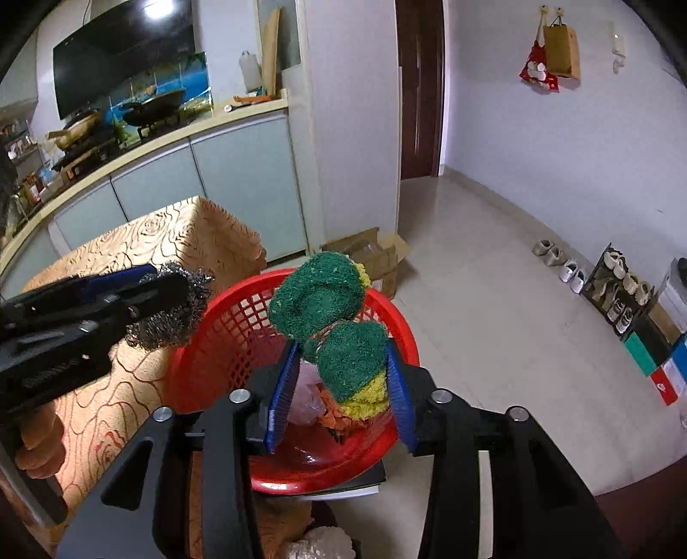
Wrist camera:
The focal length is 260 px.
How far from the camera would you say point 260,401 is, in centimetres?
7.6
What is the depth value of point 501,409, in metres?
0.719
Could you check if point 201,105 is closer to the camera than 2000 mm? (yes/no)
yes
